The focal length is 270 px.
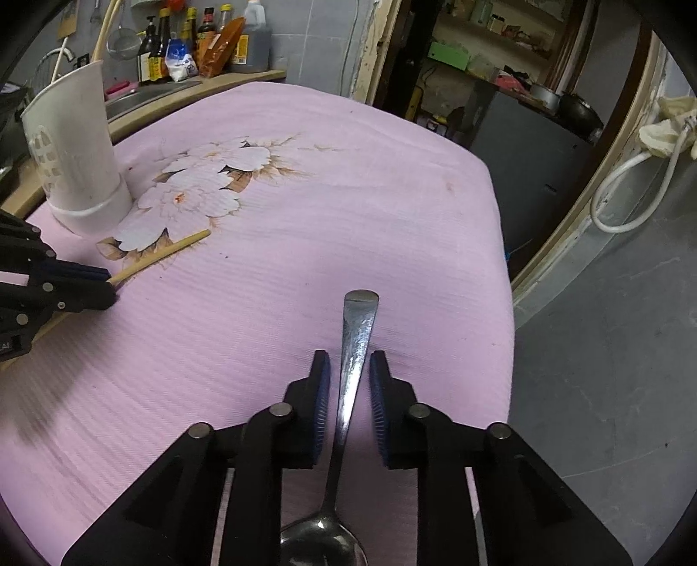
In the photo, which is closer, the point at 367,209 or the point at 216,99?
the point at 367,209

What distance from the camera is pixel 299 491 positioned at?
85 millimetres

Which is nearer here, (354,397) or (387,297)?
(354,397)

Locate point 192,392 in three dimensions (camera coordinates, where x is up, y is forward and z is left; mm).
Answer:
(-46, 100, 69)

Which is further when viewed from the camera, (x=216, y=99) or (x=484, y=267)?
(x=216, y=99)

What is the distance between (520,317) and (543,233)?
33.0 centimetres

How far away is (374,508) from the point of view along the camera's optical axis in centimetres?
8.4

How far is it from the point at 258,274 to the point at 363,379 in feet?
0.264

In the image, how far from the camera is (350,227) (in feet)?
0.584

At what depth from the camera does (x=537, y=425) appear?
53.7 centimetres

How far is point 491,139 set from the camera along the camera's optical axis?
77.5cm

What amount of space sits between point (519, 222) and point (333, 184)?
109.9 centimetres

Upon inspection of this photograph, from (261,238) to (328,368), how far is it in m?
0.094

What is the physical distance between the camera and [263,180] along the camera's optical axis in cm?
20.0

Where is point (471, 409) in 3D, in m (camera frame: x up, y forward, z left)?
(-0.061, 0.116, -0.064)

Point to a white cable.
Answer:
(619, 228)

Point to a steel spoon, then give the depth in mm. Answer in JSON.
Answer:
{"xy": [355, 348], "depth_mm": 119}

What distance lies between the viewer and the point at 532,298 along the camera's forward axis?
2.573 feet

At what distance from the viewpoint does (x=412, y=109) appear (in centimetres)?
130.4

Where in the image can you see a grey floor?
(610,370)
